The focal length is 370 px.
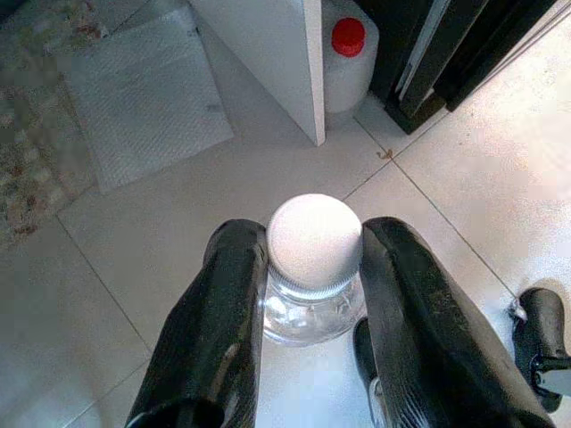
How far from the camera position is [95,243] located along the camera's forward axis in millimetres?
729

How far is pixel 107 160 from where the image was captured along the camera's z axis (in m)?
0.74

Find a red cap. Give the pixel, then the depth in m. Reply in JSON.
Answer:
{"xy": [349, 40], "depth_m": 0.445}

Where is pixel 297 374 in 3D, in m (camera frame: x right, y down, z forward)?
(0.017, 0.287, 0.647)

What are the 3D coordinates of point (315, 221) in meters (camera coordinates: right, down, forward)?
(0.007, 0.002, 0.096)

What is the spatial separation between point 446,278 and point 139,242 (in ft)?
2.37

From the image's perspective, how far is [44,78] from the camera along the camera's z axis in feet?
2.54

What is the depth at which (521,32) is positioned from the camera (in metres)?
0.40

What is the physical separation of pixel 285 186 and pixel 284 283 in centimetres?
59.7

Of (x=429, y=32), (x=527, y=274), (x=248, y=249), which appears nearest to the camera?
(x=248, y=249)

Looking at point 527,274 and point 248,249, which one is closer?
point 248,249

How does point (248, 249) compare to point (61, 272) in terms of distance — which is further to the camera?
point (61, 272)

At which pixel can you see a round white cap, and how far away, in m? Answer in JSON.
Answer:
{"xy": [315, 236], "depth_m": 0.095}

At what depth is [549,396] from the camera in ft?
1.87

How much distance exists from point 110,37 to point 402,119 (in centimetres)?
61.8

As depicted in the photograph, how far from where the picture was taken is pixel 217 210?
0.70 metres

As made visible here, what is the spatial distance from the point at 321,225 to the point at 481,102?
705 mm

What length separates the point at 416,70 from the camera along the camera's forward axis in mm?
495

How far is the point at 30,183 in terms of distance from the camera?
762mm
